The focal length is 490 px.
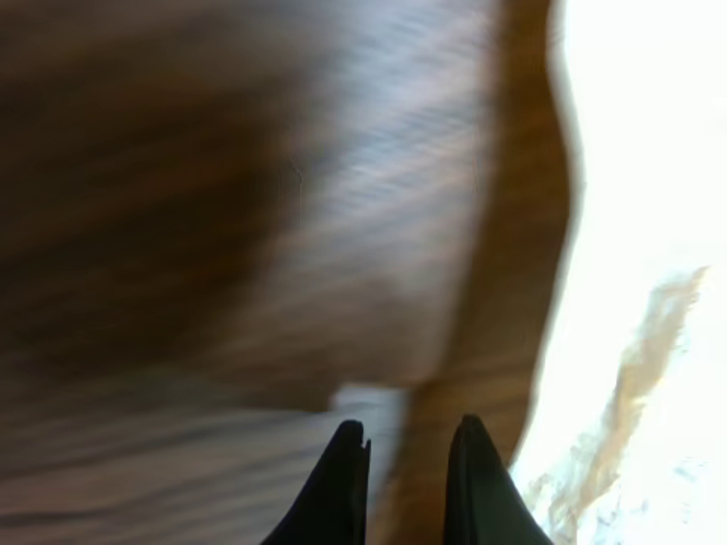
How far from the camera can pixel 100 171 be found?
84 mm

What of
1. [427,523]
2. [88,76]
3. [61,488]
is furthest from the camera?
[427,523]

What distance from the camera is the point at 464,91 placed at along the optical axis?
3.47 inches

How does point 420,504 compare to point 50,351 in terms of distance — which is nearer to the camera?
point 50,351

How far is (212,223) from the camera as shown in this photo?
9.0cm

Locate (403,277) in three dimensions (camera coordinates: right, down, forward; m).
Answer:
(0.008, 0.001, 0.100)

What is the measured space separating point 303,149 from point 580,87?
51 millimetres

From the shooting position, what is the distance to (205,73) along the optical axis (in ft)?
0.270

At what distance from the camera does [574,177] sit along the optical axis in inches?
3.69

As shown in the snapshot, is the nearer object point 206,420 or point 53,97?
point 53,97

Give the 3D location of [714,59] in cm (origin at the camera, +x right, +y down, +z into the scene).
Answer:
(6.4, -3.9, 8.8)

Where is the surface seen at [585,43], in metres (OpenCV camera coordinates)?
(0.038, -0.039, 0.083)

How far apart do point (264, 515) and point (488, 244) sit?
0.079m

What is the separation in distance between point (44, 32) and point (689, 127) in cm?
11.3

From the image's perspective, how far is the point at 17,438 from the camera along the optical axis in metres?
0.097

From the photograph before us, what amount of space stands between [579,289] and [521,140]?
35 millimetres

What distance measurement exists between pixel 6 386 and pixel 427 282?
3.26 inches

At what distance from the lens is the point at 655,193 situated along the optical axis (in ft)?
0.316

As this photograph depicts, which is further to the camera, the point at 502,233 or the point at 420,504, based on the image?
the point at 420,504

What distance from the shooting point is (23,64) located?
3.05 inches

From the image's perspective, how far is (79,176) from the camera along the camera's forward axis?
8.4cm

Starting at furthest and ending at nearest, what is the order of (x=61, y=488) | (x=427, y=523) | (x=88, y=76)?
(x=427, y=523) → (x=61, y=488) → (x=88, y=76)

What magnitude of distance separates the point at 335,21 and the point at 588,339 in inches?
3.29
